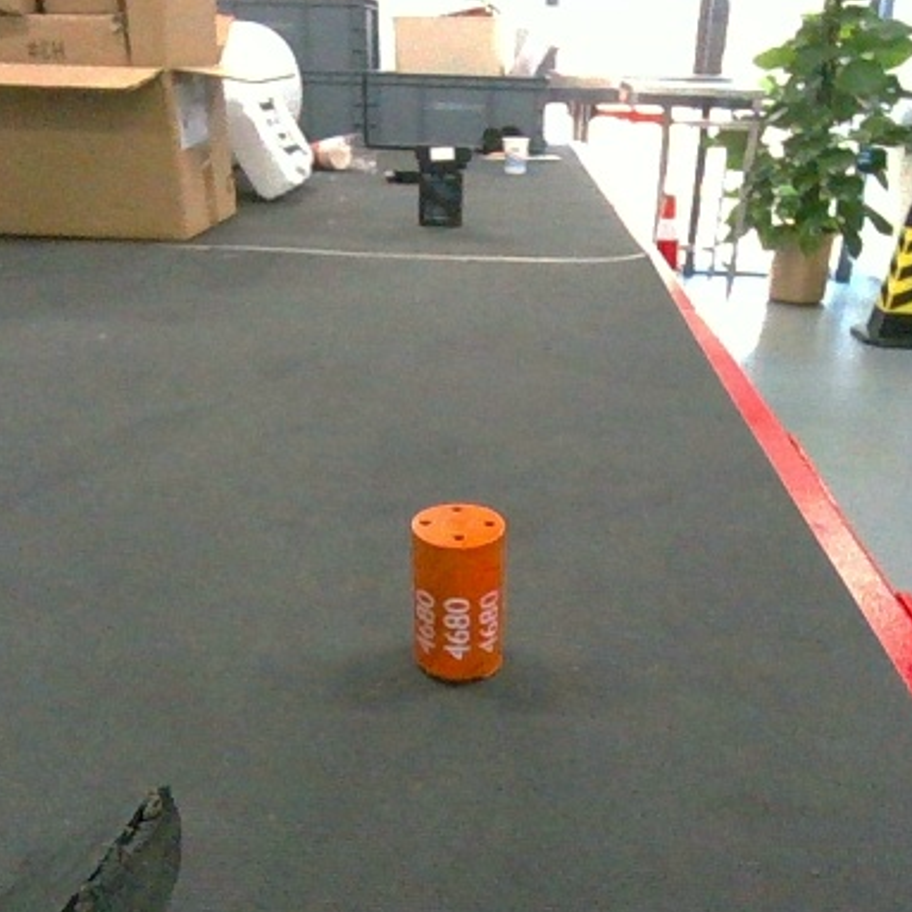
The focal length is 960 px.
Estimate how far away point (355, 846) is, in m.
0.380
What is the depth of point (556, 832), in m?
0.390
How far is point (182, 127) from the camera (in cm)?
143.9
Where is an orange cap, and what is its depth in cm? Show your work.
Location: (458, 589)
Endpoints: (458, 503), (458, 682)
Span in the image = 682 - 503 = 179 px
Actual span ≈ 8.8 cm
Distance = focal length * actual span / span in the image = 960 * 8.8 / 179 = 47.2 cm
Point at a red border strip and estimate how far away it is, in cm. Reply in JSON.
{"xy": [906, 639], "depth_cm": 52.7}
